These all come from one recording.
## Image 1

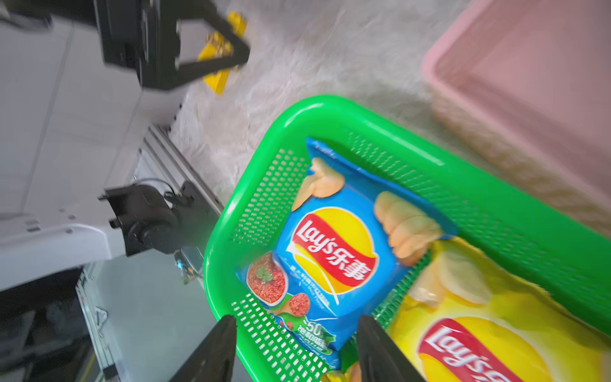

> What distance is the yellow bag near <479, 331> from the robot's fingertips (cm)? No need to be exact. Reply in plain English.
Straight-line range from the fingertips to the yellow bag near <479, 331>: 15 centimetres.
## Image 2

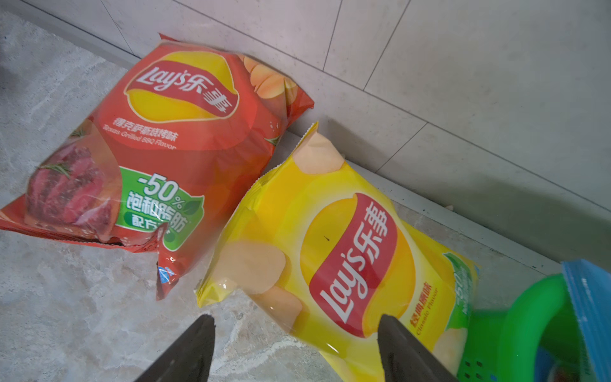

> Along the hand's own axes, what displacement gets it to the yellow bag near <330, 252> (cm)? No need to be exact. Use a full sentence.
For the tool tip to get to the yellow bag near <330, 252>, move it 2 centimetres to the right, 0 centimetres up and 4 centimetres forward.
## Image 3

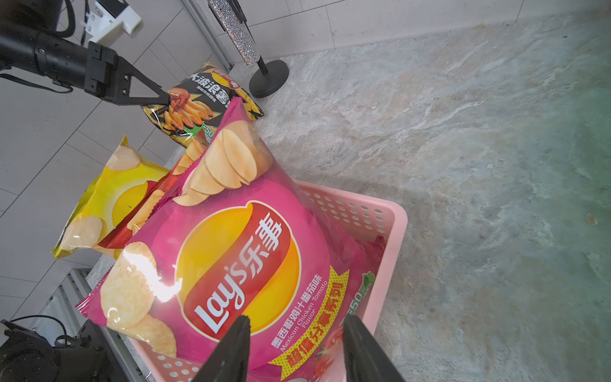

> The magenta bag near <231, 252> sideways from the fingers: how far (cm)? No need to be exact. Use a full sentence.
To be in line with the magenta bag near <231, 252>, the fingertips should slide 5 centimetres to the left.
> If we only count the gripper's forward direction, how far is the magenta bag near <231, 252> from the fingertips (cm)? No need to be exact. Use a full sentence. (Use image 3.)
Measured along the approach axis, the fingertips are short of the magenta bag near <231, 252> by 6 centimetres.
